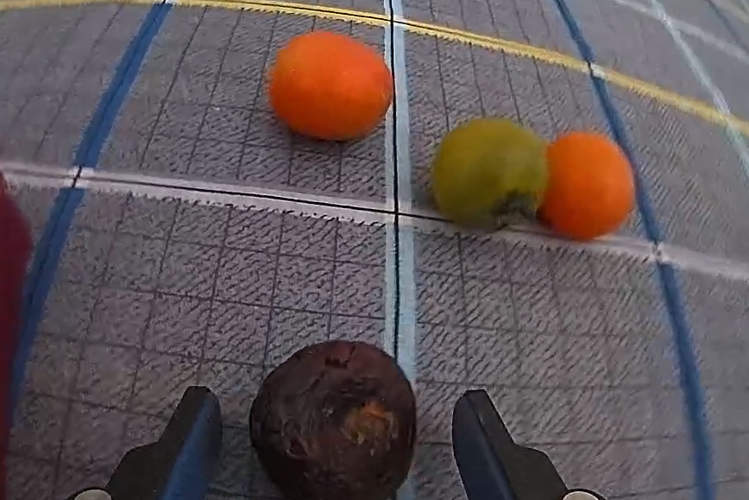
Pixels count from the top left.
1. Which is nearer to the camera, would you say: the bright orange round fruit at <330, 85> or the dark brown wrinkled round fruit at <334, 428>?
The dark brown wrinkled round fruit, by the look of it.
2. Distance of the green round fruit at <489, 171> from the lens?
Around 144 millimeters.
3. Tell me how wide the bright orange round fruit at <330, 85> is.
Somewhere near 40 millimeters.
4. Looking at this photo, what's the depth of the grey checked tablecloth at <505, 325>?
150 millimeters or so.
5. Please determine how far apart the green round fruit at <489, 171> and the dark brown wrinkled round fruit at <334, 428> are.
They're about 84 millimeters apart.
